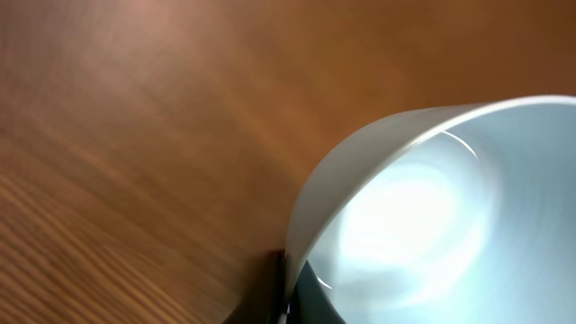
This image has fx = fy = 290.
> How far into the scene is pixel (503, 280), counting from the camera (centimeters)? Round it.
13 cm.
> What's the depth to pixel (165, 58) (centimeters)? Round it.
19 cm.
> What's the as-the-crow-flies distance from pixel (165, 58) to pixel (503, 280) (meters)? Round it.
0.22 m.
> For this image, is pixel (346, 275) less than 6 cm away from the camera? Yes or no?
No.
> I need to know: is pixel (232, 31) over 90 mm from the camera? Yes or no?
Yes.
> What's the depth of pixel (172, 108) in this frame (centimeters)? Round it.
19 cm.
